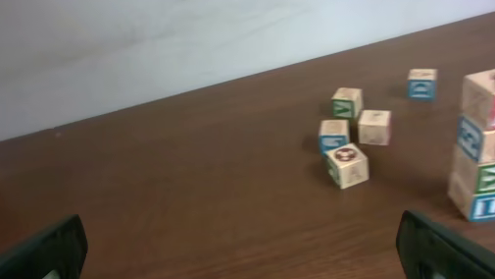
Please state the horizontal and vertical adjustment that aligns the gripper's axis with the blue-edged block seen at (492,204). It's 19.8cm to the right and 10.1cm down in the gripper's frame.
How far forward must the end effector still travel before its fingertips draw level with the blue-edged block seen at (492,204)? 12.4cm or so.
